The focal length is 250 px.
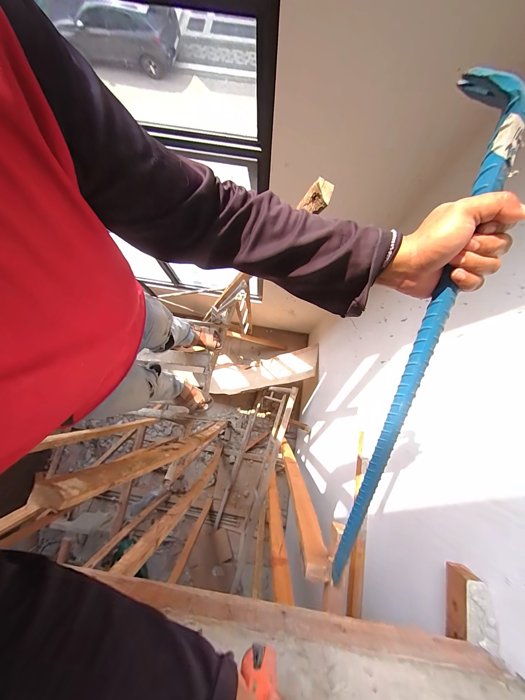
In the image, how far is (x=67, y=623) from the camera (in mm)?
237

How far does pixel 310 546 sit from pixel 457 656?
284mm

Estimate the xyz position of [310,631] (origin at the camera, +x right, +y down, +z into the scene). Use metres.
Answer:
(0.087, 0.501, 0.464)

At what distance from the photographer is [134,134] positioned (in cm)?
20.5

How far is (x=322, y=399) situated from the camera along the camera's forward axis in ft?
6.740

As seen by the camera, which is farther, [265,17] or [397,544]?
[397,544]

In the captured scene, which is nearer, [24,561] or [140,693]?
[140,693]

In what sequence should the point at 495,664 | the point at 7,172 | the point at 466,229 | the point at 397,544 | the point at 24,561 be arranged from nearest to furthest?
the point at 7,172 → the point at 466,229 → the point at 24,561 → the point at 495,664 → the point at 397,544

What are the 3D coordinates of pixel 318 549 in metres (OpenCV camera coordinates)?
(0.126, 0.441, 0.572)

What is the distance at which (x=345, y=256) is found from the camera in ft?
0.878

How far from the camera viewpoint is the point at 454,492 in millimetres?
797

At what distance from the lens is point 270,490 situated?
1601 mm

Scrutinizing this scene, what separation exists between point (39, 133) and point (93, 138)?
0.038m

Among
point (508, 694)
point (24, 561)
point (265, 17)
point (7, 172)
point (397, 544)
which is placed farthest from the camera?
point (397, 544)

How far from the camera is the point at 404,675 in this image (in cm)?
41.5

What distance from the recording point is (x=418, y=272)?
25.6 cm

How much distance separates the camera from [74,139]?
0.175 metres

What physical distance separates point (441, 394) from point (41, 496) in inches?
40.02

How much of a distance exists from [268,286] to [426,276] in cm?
187.1

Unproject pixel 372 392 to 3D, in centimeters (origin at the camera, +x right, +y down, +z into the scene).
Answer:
(71.3, 27.0, 163.4)

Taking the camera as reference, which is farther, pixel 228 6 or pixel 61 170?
pixel 228 6

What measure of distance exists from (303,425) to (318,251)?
7.011 ft

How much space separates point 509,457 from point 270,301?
72.64 inches
